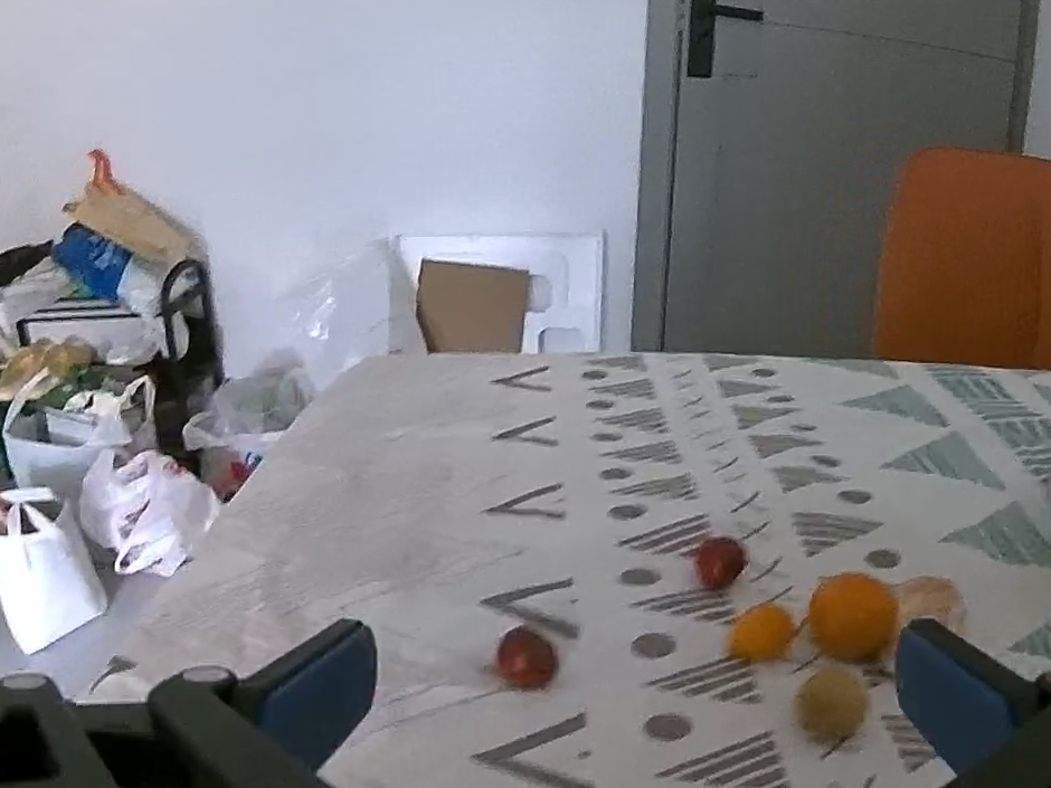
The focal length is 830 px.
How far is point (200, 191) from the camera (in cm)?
166.6
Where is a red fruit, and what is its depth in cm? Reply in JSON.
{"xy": [527, 661], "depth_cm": 31.5}
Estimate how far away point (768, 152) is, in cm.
172.5
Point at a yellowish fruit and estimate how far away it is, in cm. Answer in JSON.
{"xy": [850, 605], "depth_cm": 33.8}
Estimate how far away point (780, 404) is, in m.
0.566
